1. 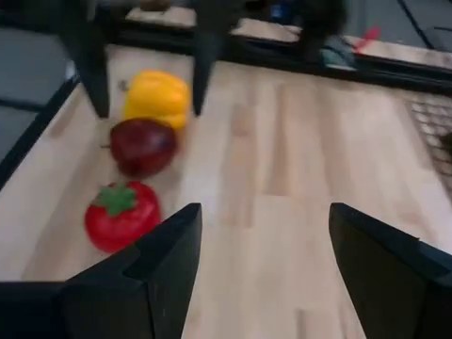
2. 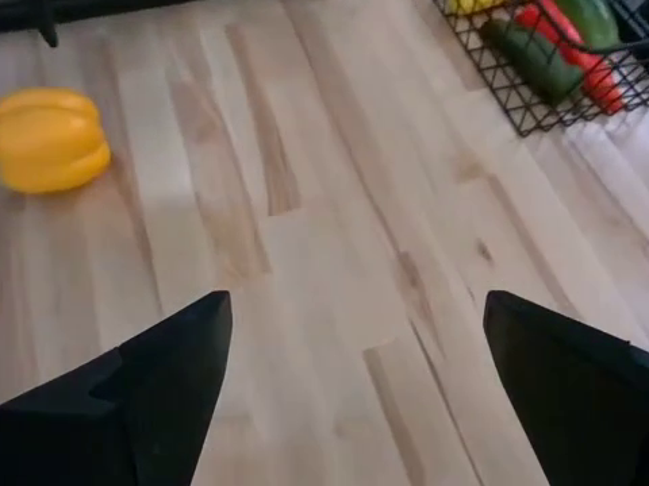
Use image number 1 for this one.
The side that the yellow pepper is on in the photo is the left.
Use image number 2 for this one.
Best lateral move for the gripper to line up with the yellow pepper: left.
